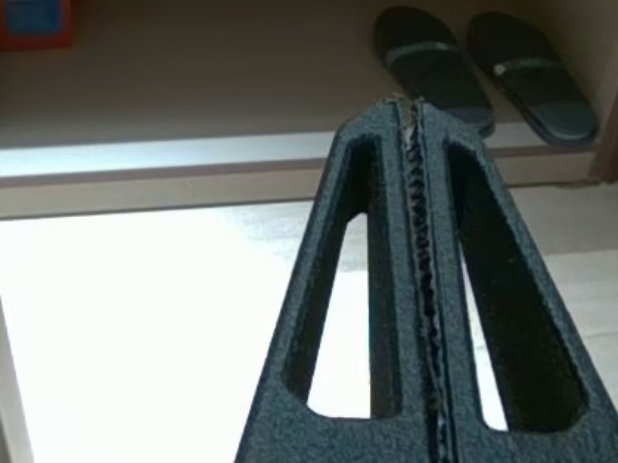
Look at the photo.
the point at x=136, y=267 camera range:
1085 millimetres
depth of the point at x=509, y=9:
1409 millimetres
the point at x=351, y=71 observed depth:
1284 millimetres
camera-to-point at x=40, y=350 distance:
999 millimetres
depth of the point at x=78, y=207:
1152 millimetres
